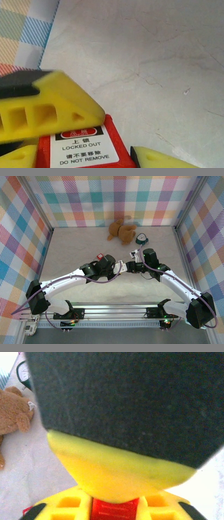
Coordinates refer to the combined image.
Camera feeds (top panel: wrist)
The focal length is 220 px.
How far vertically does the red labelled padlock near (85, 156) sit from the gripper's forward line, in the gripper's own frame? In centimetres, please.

up by 1 cm

